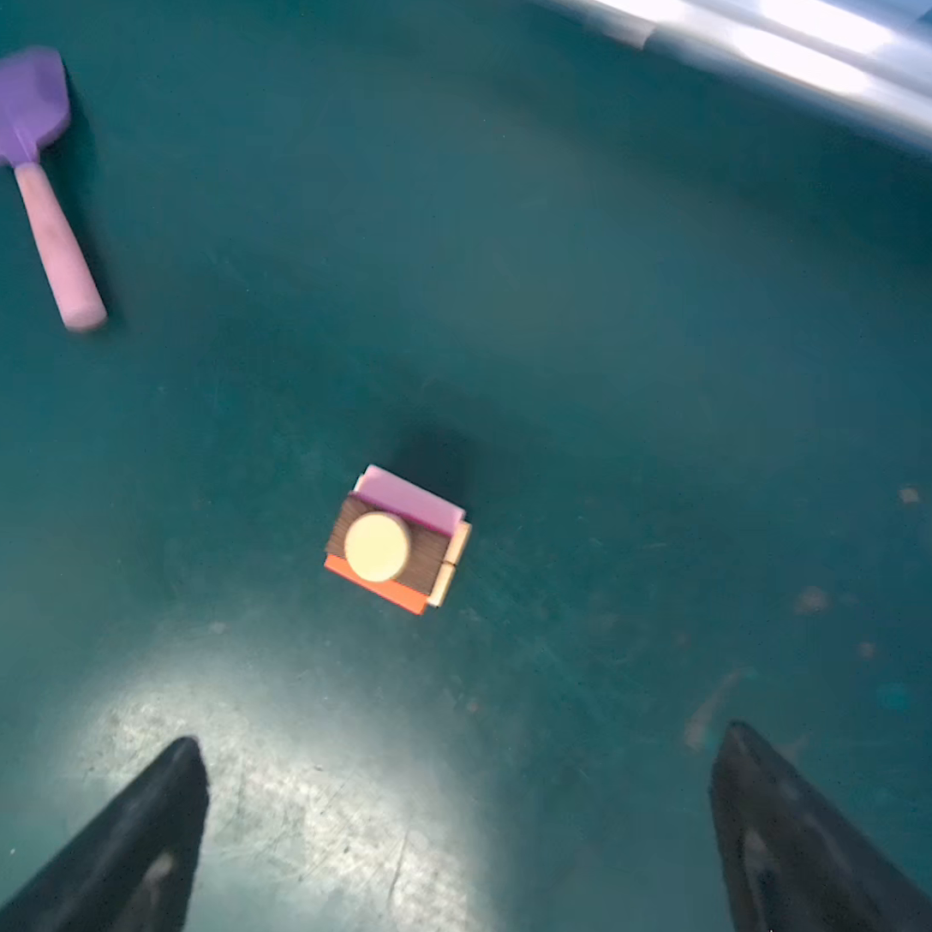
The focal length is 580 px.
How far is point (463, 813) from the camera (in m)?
0.350
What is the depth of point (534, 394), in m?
0.380
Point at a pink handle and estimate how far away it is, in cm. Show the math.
Location: (80, 307)
Endpoints: (26, 164), (89, 329)
Size in pixels = sqrt((89 - 26)^2 + (329 - 164)^2) = 177 px
Physical size: about 11.1 cm
Distance from the camera = focal length * physical size / size in pixels = 580 * 11.1 / 177 = 36.4 cm
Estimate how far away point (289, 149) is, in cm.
40.7
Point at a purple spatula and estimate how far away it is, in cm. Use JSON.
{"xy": [18, 88], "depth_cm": 40.0}
